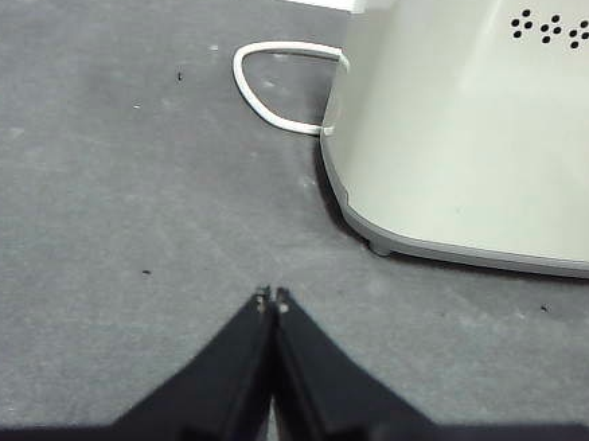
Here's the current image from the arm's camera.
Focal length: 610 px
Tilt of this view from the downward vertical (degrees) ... 55
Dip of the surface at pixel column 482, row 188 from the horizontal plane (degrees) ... 88
